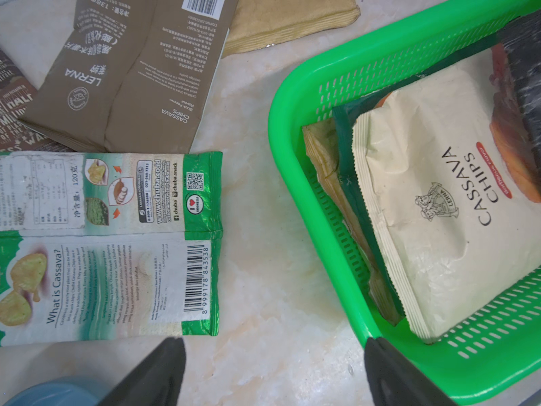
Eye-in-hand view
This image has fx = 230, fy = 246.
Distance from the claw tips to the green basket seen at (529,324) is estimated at 8.4 in.
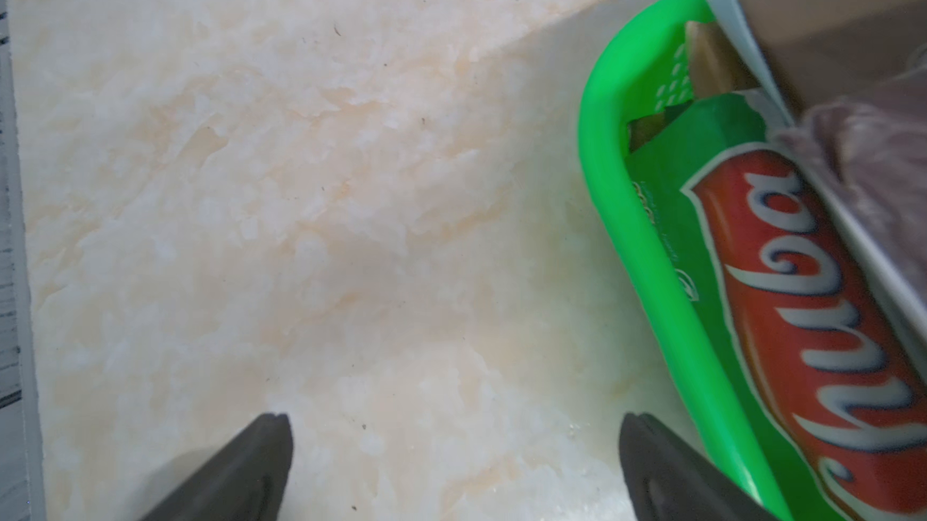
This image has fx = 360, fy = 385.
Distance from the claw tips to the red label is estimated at 5.1 in.
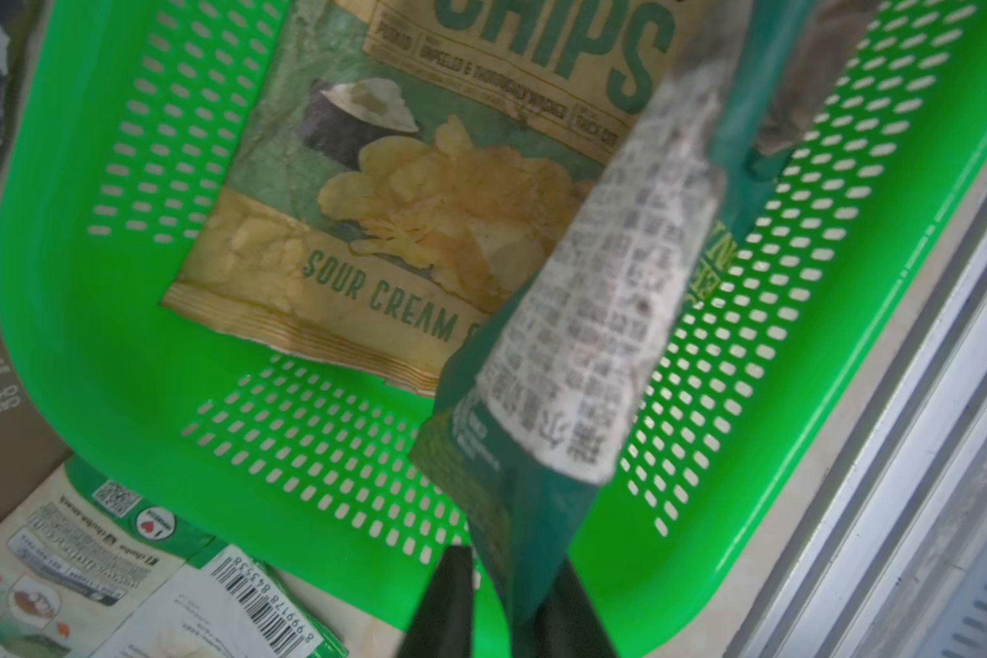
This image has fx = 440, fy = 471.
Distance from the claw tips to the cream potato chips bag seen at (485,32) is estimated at 7.6 in.
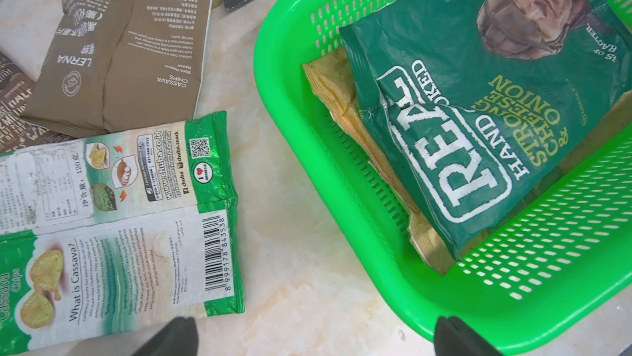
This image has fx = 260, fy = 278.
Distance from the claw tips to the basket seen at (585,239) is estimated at 7.7 in.
